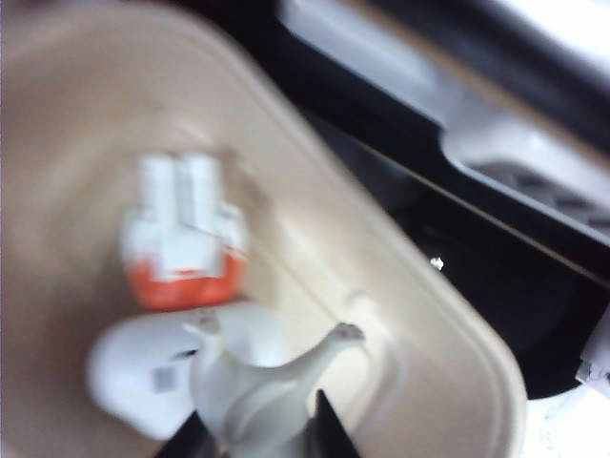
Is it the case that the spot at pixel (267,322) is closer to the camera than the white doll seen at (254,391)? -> Nope.
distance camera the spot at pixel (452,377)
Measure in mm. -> 149 millimetres.
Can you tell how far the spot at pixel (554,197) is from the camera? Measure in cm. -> 10 centimetres.
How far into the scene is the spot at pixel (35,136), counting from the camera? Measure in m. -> 0.13 metres.
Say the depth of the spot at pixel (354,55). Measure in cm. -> 12 centimetres.
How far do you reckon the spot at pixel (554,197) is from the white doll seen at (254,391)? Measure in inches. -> 3 inches.
